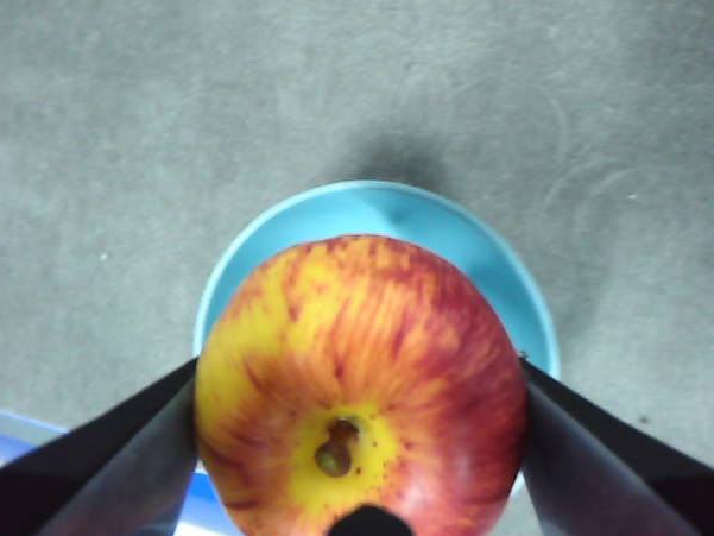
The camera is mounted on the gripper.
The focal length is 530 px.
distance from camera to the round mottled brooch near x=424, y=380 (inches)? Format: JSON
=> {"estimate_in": null}
